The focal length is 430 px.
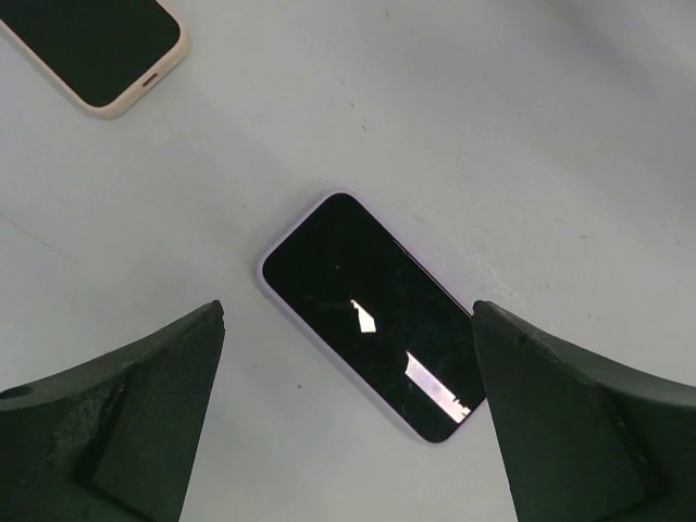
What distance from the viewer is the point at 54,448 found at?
0.069 metres

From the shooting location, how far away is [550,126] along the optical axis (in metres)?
0.270

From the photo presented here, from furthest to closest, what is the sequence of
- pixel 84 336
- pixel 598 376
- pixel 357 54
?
pixel 357 54 → pixel 84 336 → pixel 598 376

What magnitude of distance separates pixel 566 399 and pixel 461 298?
17.2 cm

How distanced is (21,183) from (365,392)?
0.229m

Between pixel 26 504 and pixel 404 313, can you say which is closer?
pixel 26 504

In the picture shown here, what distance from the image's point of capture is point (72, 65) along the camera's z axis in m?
0.234

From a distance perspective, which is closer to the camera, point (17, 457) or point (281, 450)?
point (17, 457)

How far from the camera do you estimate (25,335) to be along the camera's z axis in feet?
0.759

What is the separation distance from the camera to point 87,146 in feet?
0.793

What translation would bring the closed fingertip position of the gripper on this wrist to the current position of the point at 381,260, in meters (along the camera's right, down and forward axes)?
(0.019, -0.020, 0.095)

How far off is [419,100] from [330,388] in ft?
0.599

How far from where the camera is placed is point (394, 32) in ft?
0.867

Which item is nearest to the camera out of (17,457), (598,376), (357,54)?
(17,457)

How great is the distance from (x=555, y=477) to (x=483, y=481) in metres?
0.181

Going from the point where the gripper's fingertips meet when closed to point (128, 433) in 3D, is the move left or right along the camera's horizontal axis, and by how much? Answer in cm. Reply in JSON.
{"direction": "left", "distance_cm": 4.6}

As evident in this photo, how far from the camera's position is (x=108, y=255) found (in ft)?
0.783

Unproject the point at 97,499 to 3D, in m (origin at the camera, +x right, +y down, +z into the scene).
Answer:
(-0.049, 0.045, 0.081)

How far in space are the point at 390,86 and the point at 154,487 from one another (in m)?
0.240

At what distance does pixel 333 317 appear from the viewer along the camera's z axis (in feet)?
0.790

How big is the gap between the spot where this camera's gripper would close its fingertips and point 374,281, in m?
0.095

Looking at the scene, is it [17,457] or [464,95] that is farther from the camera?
[464,95]

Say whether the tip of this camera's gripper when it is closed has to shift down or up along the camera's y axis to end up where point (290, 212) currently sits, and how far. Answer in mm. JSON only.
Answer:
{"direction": "up", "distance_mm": 48}

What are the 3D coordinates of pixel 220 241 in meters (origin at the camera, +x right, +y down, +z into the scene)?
(-0.076, -0.013, 0.245)

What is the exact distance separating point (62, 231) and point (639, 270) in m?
0.349

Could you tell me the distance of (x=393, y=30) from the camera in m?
0.264

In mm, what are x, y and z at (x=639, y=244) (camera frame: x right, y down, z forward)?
(185, -13, 270)
